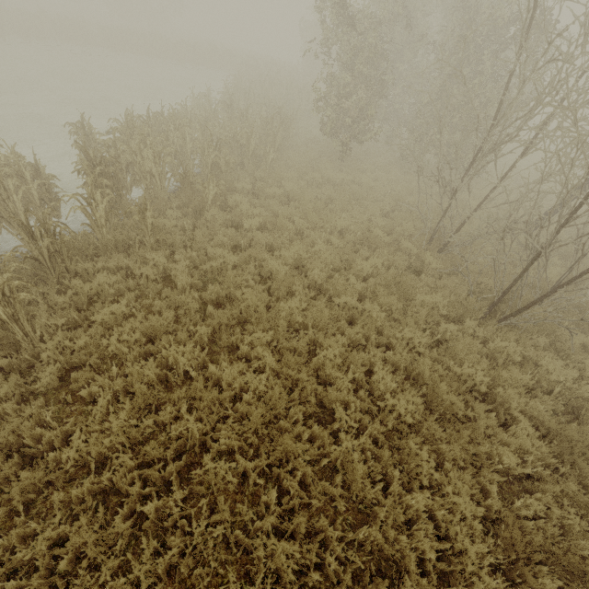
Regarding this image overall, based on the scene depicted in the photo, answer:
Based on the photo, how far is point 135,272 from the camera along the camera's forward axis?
6254mm

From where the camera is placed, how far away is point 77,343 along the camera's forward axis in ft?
15.6

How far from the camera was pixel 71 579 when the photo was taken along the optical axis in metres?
3.21

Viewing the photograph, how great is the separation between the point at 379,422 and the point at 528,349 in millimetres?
3632

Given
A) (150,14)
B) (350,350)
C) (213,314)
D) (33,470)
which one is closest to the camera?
(33,470)

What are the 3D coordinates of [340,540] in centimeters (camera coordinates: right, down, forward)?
(60, 319, 382)

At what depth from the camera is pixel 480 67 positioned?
11.0 meters

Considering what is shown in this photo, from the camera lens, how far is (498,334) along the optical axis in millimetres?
6320

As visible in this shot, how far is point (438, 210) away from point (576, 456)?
8.00 meters

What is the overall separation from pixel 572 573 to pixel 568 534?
53cm

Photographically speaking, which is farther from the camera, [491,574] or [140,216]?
[140,216]

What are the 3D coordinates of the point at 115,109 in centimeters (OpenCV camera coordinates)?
(-1027, -1058, 1689)

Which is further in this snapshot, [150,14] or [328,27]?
[150,14]

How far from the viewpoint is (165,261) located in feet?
21.2

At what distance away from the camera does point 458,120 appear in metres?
11.9

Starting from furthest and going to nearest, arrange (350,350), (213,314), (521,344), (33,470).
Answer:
1. (521,344)
2. (213,314)
3. (350,350)
4. (33,470)

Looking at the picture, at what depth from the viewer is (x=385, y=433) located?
15.5 feet

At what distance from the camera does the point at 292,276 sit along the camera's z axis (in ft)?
23.4

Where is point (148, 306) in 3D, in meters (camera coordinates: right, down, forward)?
(-3.05, 0.24, 6.15)

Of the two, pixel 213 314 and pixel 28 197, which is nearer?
pixel 213 314

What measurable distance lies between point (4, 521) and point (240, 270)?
5324 mm
